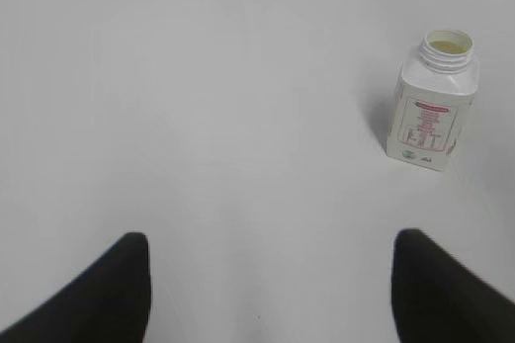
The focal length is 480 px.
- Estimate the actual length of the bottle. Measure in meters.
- approximately 0.105 m
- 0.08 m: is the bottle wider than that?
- no
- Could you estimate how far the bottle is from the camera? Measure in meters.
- approximately 0.323 m
